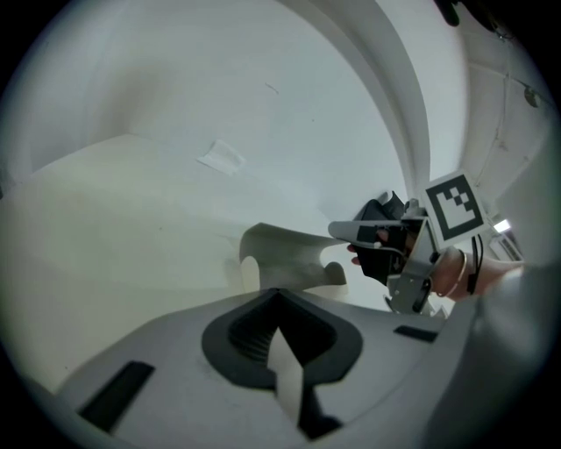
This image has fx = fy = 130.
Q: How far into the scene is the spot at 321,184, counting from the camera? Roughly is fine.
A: ~23 inches.
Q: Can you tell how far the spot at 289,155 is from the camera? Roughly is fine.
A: ~18 inches.
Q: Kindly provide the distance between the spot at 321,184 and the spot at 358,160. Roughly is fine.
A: ~9 inches.
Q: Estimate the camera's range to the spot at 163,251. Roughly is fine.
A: ~4 inches.
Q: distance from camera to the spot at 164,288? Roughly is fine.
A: ~3 inches.
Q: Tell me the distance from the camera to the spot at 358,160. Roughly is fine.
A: ~22 inches.
